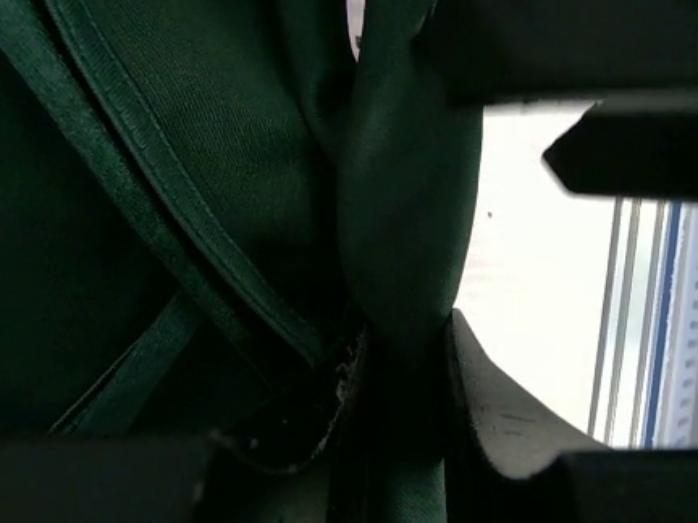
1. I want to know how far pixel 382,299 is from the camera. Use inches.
approx. 5.2 inches
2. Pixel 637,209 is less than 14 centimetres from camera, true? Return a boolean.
false
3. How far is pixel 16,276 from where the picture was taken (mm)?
approx. 100 millimetres
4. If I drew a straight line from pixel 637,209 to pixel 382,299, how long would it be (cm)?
approx. 18.5 centimetres
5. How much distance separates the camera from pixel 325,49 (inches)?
approx. 5.1 inches
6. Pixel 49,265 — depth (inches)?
approx. 4.0 inches
